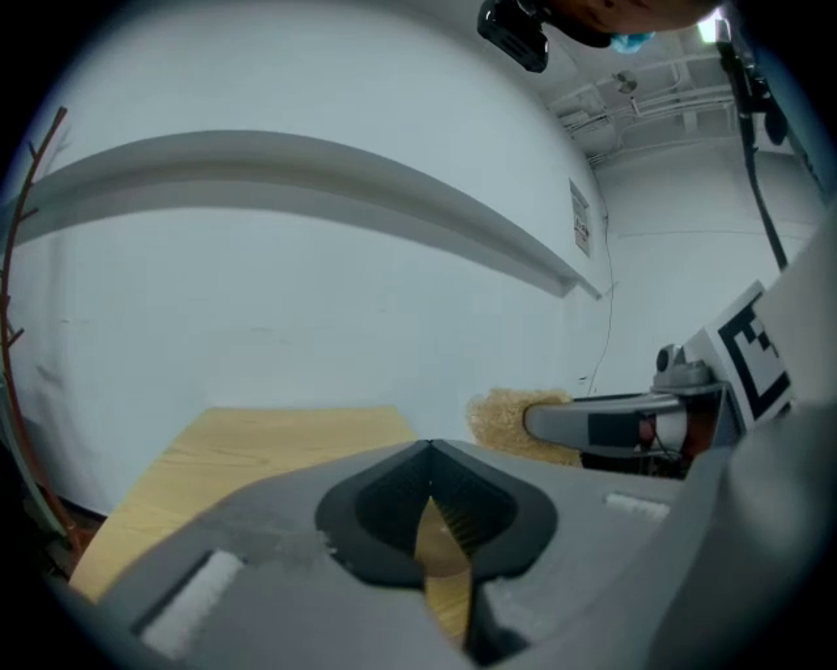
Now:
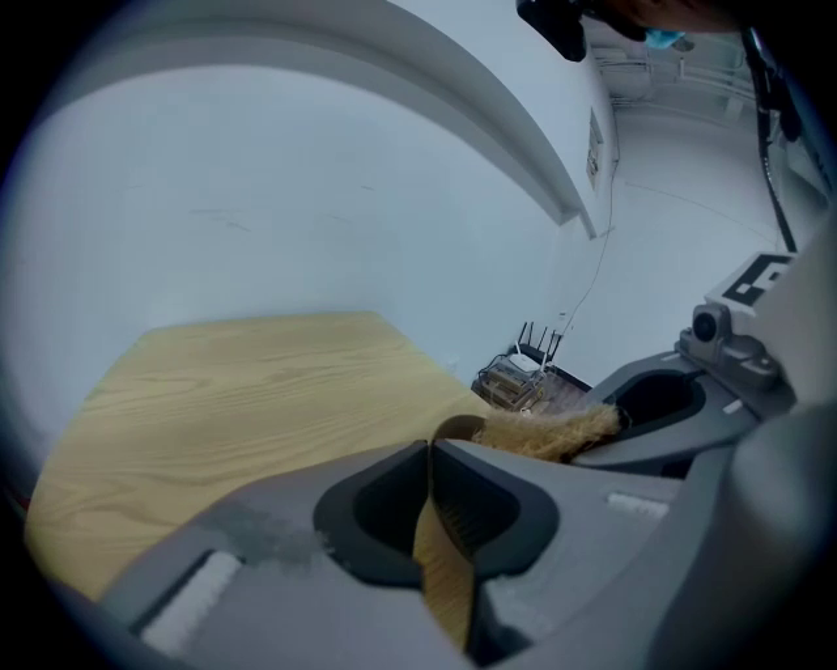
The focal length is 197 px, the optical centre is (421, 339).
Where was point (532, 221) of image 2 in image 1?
[532, 303]
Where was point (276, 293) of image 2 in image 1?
[315, 393]
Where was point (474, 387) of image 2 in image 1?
hidden
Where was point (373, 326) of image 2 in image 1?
[389, 422]
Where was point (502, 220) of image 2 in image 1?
[501, 311]
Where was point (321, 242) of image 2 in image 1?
[349, 356]
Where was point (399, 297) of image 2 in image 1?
[413, 392]
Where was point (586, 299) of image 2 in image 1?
[604, 358]
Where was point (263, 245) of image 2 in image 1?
[306, 358]
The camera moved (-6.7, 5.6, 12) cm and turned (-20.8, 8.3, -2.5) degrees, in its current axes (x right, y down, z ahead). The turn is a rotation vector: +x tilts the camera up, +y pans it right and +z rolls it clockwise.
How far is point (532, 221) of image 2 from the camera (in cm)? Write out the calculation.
In image 1: (532, 303)
Lens distortion: too large to triangulate
Depth by eye: about 81.7 cm
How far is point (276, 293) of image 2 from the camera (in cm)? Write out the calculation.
In image 1: (315, 393)
Lens distortion: too large to triangulate
Depth by eye: about 37.0 cm
